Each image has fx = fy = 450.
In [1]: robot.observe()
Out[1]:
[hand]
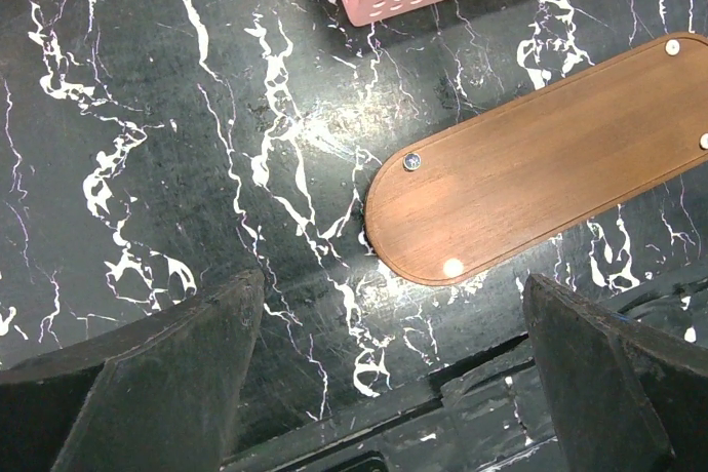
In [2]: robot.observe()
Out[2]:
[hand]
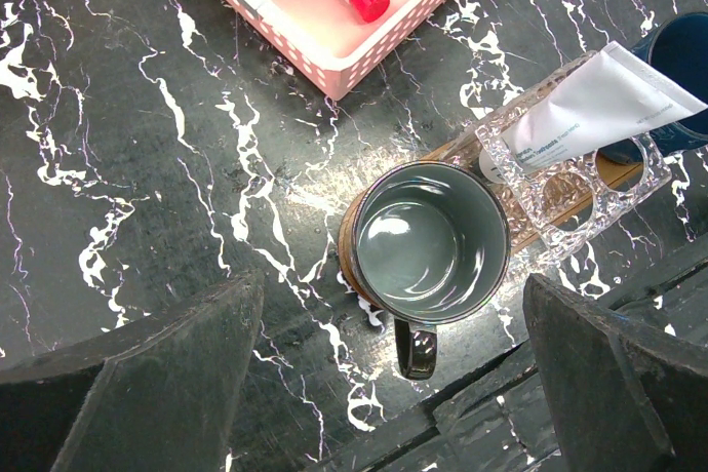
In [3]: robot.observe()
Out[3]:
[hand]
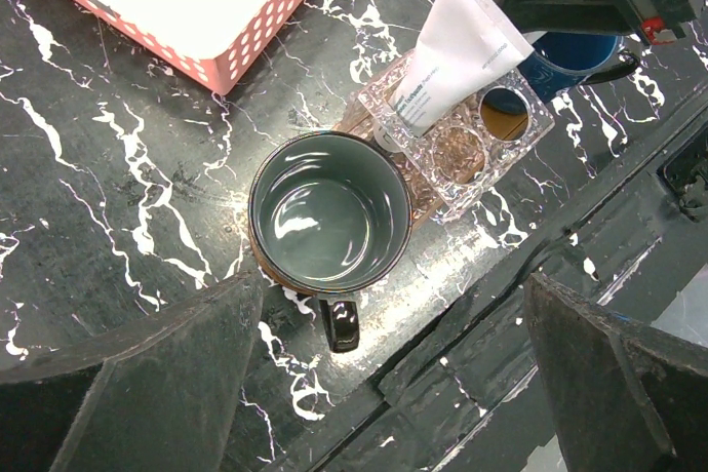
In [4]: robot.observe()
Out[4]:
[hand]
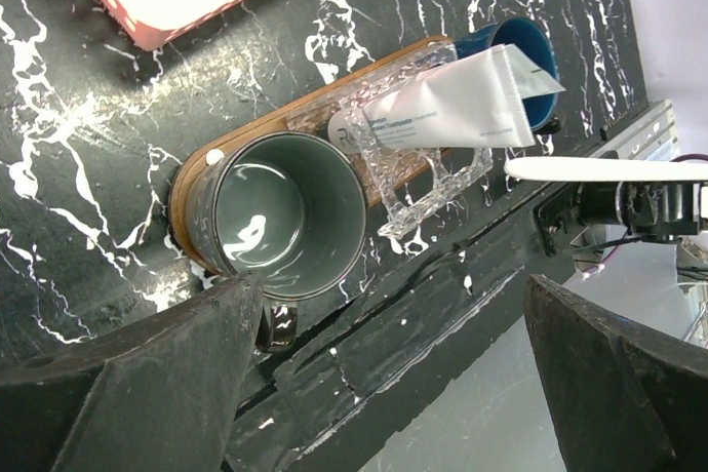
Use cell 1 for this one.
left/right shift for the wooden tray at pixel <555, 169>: 0.115 m to the right
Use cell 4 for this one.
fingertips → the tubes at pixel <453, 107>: 0.114 m
